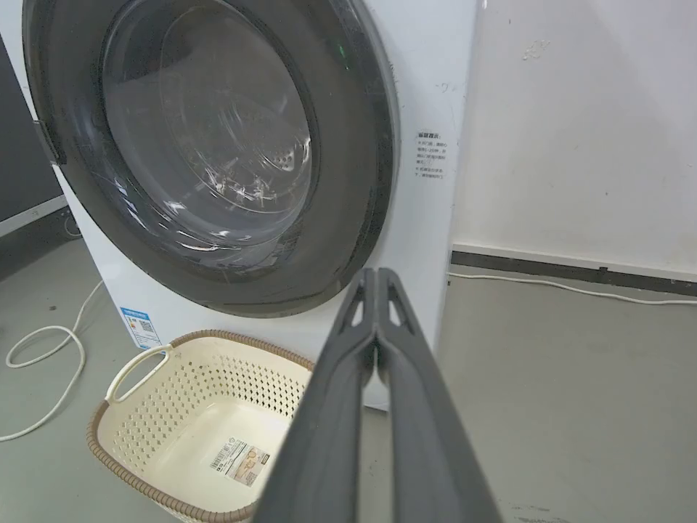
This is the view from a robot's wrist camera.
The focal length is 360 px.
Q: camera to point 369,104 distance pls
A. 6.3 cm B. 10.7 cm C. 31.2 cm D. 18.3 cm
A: C.
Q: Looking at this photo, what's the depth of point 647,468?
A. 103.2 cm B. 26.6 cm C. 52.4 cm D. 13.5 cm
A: C.
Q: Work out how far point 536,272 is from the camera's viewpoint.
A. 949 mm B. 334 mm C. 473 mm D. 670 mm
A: A.
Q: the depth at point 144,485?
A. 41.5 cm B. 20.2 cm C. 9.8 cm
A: A.
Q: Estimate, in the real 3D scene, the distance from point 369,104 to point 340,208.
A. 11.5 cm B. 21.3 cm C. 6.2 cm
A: A.
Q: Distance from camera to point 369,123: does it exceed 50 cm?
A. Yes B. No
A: B.
